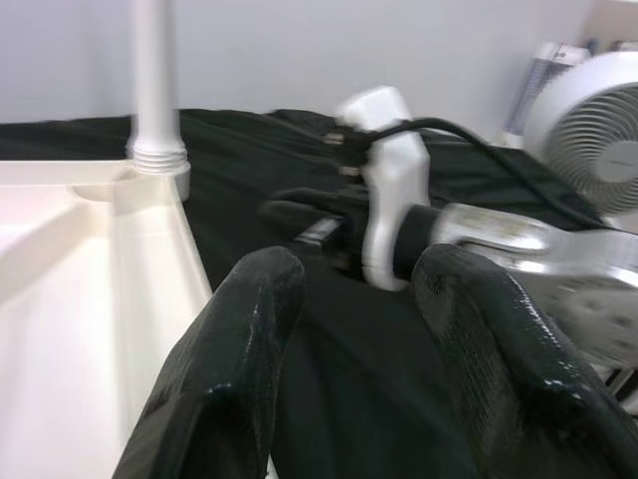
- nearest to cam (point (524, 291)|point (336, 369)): Point (524, 291)
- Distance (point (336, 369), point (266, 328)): 22.7 cm
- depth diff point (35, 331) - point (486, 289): 18.8 cm
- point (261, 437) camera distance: 6.6 cm
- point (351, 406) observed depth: 25.8 cm
